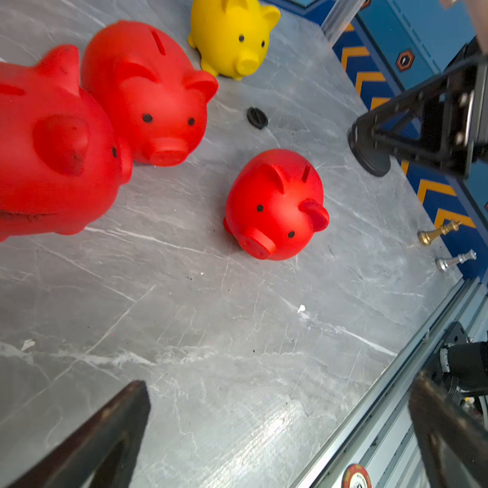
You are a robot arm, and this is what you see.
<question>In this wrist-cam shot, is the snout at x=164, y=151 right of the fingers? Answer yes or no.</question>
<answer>no</answer>
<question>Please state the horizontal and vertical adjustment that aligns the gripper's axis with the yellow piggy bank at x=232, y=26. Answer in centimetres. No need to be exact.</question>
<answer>6 centimetres to the left; 16 centimetres up</answer>
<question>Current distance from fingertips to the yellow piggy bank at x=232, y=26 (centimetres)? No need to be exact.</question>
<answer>approx. 40 centimetres</answer>
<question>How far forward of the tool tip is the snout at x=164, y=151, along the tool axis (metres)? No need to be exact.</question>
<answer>approx. 0.19 metres</answer>
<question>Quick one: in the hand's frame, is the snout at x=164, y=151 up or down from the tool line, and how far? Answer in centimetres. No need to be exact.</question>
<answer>4 centimetres up</answer>
